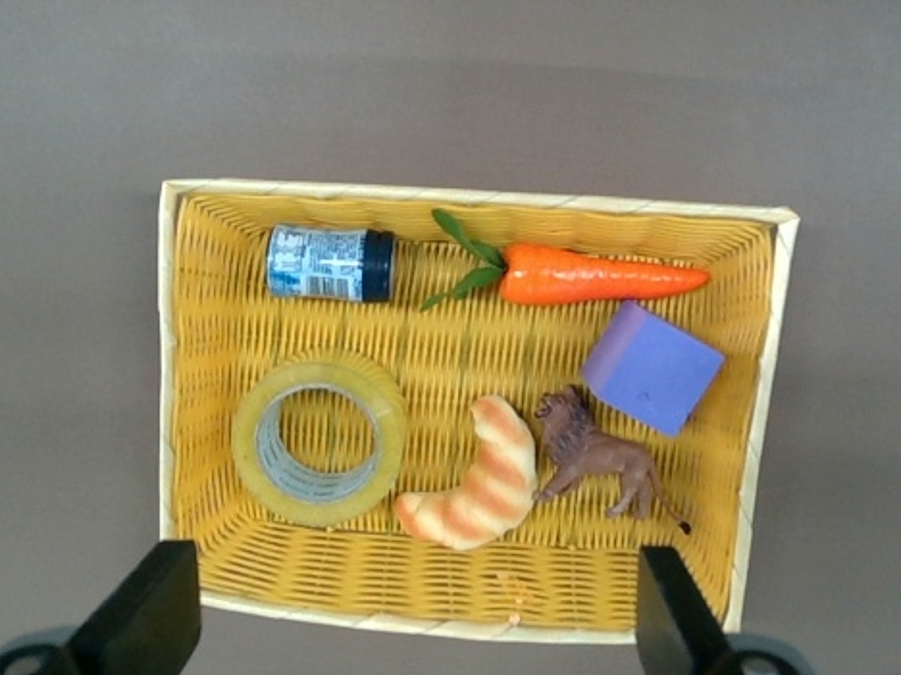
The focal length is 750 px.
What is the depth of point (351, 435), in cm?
53.6
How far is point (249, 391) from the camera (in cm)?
48.0
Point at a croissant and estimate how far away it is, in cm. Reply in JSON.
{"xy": [472, 514], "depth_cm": 51.0}
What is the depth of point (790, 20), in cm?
49.7
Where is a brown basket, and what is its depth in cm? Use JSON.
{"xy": [557, 581], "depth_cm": 51.3}
